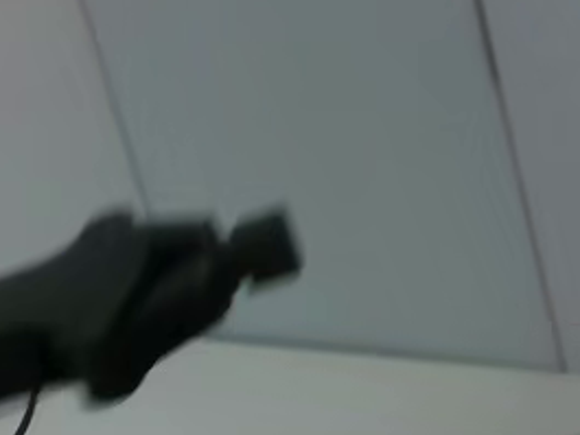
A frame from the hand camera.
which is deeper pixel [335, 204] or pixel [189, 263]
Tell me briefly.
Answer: pixel [335, 204]
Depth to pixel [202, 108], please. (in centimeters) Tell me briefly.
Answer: Roughly 89.7 cm from the viewpoint.
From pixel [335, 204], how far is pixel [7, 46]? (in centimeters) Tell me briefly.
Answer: Approximately 29.0 cm.
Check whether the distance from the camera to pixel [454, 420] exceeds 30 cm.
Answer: yes
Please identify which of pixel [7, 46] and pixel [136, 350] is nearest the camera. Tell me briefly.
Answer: Pixel [136, 350], by the look of it.
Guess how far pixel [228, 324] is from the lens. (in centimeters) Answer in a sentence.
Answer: Pixel [228, 324] sits about 96.6 cm away.
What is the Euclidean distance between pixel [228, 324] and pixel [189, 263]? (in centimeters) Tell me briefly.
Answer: ~54.3 cm
